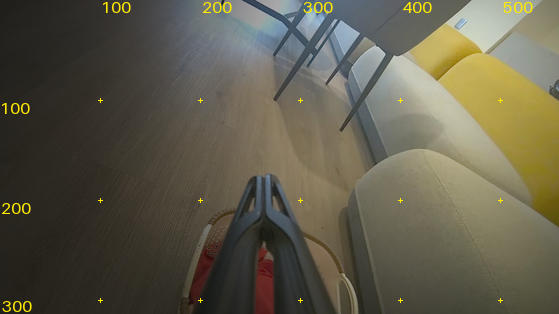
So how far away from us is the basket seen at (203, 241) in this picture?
0.367 meters
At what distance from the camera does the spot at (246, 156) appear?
0.775 meters
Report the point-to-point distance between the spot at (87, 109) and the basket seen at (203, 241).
0.528 meters
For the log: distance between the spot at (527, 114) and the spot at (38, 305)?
1.939 meters
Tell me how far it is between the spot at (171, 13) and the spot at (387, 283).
1.428 meters
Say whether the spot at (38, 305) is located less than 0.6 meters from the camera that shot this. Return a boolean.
true
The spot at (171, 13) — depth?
1.144 meters
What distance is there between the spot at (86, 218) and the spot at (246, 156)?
0.450 meters
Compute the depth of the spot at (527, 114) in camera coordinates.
1.213 meters
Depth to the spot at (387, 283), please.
0.530 meters
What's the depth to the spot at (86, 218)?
0.442 meters
